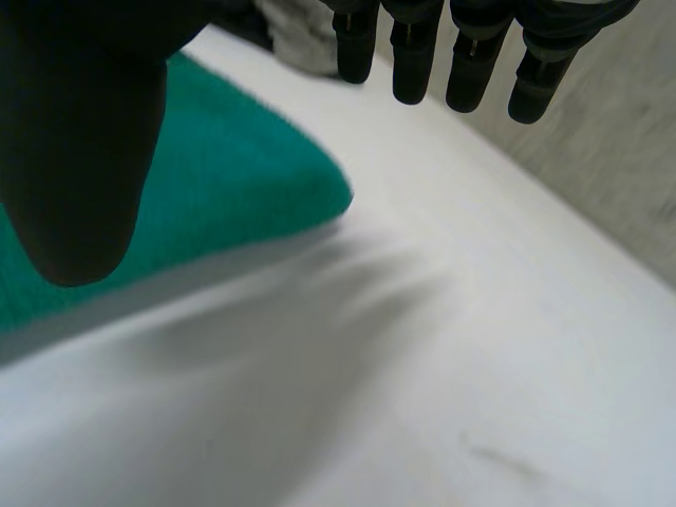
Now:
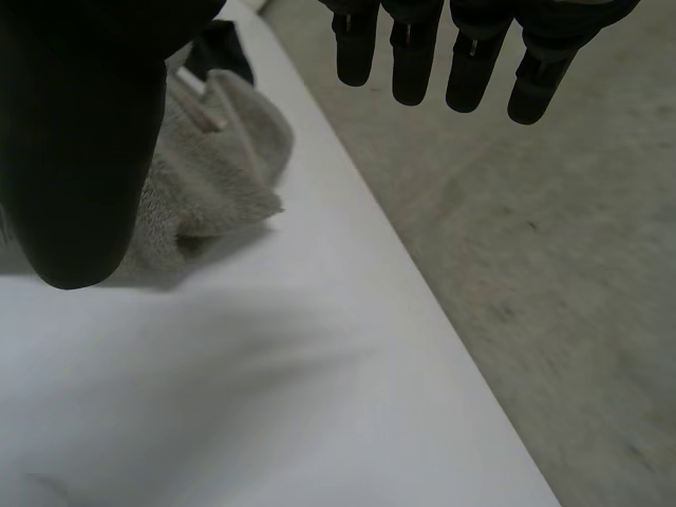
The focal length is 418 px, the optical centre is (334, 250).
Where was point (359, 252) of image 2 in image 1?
[512, 194]
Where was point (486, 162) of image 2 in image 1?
[605, 64]
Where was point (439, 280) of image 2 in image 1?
[582, 199]
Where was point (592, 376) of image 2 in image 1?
out of view
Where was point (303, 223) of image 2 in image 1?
[463, 181]
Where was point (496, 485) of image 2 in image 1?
out of view
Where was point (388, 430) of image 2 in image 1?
[637, 349]
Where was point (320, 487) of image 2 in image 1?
[632, 411]
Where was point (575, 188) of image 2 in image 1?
out of view
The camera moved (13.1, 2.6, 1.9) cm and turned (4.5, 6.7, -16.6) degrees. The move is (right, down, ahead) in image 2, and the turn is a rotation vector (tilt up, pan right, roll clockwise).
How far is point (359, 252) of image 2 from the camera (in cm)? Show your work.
In image 1: (512, 194)
Lens distortion: small
With the camera's turn undone = (512, 194) rotated by (-4.5, -6.7, 16.6) degrees = (460, 272)
Shift in x = 460 - 359 = 101 px
Pixels from centre = 460 - 334 = 126 px
Depth = (focal length * move right - pixels from centre * move ahead) / shift = (418 * 13.1 - 126 * 1.9) / 101 = (5475.8 - 239.4) / 101 = 5236.4 / 101 = 51.8 cm
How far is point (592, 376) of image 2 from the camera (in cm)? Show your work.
In image 1: out of view, so can't triangulate
Estimated depth ≈ 49.6 cm
